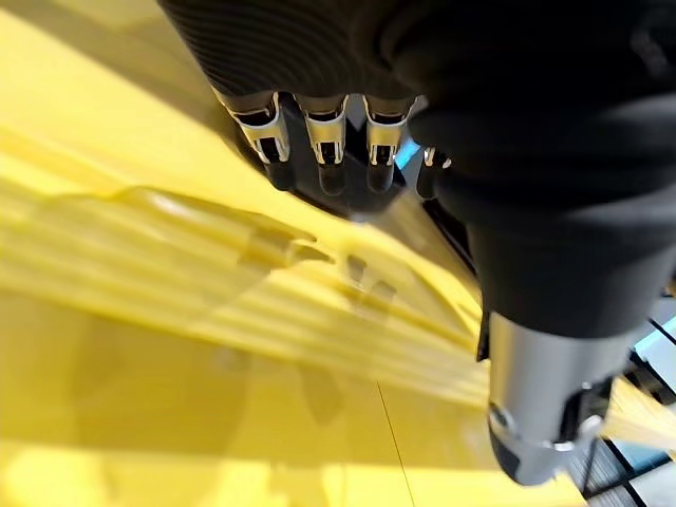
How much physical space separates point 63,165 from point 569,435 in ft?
0.594

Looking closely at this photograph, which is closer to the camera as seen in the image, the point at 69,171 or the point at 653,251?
the point at 653,251

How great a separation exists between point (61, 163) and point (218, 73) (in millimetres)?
95

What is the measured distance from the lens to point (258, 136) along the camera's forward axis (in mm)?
133

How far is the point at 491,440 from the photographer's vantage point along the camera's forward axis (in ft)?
0.257

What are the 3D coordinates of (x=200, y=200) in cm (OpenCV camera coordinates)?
(-6.8, -3.4, 15.5)

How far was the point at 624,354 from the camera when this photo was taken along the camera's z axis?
5.9 cm

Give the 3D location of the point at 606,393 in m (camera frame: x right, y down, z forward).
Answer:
(0.049, 0.023, 0.062)

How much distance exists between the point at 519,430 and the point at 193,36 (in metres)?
0.106

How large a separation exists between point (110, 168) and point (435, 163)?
0.132 meters

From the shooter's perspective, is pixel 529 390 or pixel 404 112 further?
pixel 404 112

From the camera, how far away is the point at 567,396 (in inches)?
2.39

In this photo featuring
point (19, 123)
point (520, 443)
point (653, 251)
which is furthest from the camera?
point (19, 123)

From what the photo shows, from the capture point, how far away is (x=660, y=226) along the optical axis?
0.045 m

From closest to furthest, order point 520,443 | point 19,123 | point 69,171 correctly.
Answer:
point 520,443 < point 69,171 < point 19,123

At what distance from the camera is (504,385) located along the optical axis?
0.067 m

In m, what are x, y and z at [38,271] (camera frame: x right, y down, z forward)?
(-0.131, 0.000, 0.141)

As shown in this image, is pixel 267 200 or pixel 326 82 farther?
pixel 267 200

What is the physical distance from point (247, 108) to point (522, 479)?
131mm

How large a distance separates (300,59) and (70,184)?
107mm

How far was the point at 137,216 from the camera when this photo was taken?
0.134 metres

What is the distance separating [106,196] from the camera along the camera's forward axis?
0.424ft

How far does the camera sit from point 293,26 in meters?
0.063
